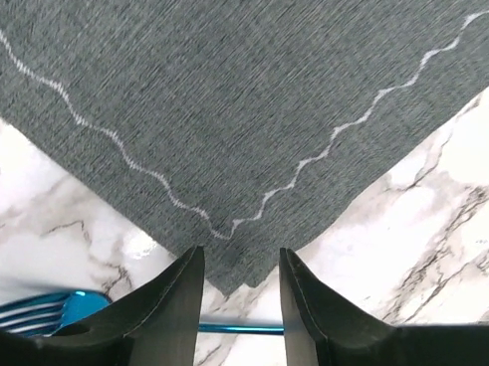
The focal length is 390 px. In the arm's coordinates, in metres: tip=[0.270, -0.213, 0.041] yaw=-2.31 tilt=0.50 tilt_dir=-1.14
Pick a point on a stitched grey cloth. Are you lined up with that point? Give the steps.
Stitched grey cloth: pixel (220, 73)
Spot straight below the gripper: (230, 225)
Error right in the picture ≈ -0.002 m
Error up in the picture ≈ 0.065 m
Picture right, in the arm's axes = (cos(yaw), sin(yaw)) = (cos(-2.31), sin(-2.31)) = (-0.674, -0.739)
Picture up, in the arm's axes = (-sin(yaw), cos(yaw)) = (0.739, -0.674)
Move = error right × picture right + error up × picture up = -0.002 × (-0.674, -0.739) + 0.065 × (0.739, -0.674) = (0.049, -0.042) m
New position = tip + move = (0.270, -0.213) + (0.049, -0.042) = (0.319, -0.255) m
Length of the move = √(0.049² + (-0.042)²) = 0.065 m
Lined up (within 0.02 m)? 0.065 ≥ 0.02, so no
